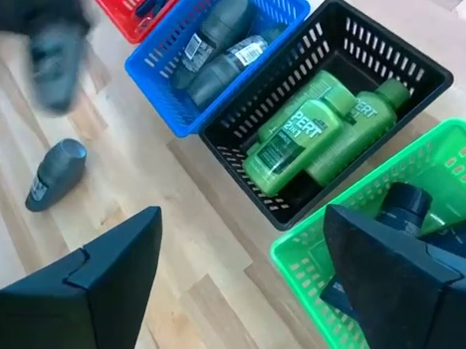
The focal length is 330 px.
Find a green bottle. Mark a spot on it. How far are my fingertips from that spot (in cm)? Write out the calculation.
Where the fingertips would meet: at (250, 224), depth ≈ 10.9 cm
Green bottle: at (370, 119), depth ≈ 24.5 cm
Ahead = object depth − fingertip depth = 24.5 − 10.9 = 13.6 cm
Right of the fingertips ≈ 10.4 cm
Down from the fingertips ≈ -5.6 cm
Distance = √(ahead² + right² + down²) = √(13.6² + 10.4² + (-5.6)²) = 18.0 cm
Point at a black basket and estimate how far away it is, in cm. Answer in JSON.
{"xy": [342, 44], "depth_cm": 28.0}
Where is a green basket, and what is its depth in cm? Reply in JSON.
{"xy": [450, 163], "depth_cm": 23.0}
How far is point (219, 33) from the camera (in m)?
0.307
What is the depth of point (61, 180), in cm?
37.5
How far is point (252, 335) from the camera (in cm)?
28.3
